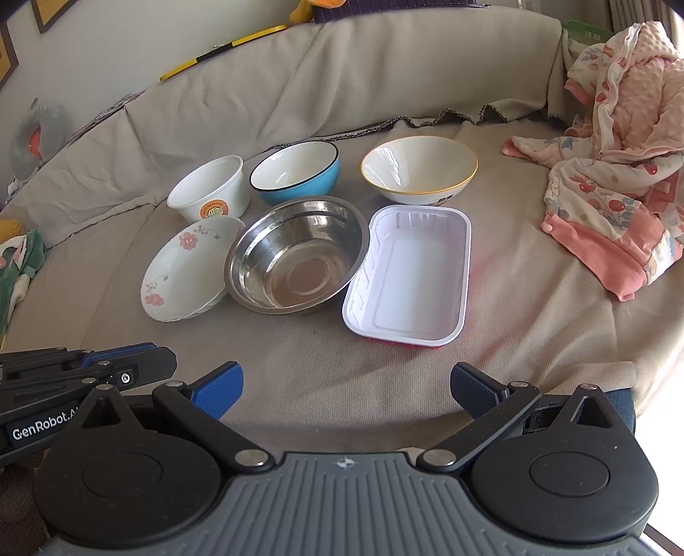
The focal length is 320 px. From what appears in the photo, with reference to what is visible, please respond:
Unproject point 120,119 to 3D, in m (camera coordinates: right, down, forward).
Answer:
(-0.601, -0.454, 0.603)

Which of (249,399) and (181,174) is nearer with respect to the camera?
(249,399)

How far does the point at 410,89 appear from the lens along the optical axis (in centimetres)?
57.5

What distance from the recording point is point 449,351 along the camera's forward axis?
300 mm

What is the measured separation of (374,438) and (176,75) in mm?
814

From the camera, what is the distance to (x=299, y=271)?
395mm

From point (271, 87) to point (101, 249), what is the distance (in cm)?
59.2

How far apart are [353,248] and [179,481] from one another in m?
0.331

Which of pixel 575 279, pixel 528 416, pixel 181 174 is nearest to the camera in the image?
pixel 528 416

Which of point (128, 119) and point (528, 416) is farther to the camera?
point (128, 119)

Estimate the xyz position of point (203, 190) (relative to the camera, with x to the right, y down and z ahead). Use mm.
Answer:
(-255, -179, 514)

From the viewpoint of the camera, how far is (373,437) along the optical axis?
0.931ft

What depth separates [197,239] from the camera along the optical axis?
464 mm

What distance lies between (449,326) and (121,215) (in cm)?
91.4

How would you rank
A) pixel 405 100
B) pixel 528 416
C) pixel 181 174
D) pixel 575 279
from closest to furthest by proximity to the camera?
pixel 528 416 → pixel 575 279 → pixel 405 100 → pixel 181 174

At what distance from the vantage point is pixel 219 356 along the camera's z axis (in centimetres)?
35.5

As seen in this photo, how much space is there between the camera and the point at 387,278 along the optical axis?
0.359 metres

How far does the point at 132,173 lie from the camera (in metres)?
0.715

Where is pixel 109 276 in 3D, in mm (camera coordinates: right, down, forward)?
(-521, -30, 564)

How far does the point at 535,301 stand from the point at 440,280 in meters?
0.110

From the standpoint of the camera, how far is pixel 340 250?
0.391m

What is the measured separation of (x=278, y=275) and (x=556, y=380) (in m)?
0.344

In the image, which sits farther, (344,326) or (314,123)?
(314,123)
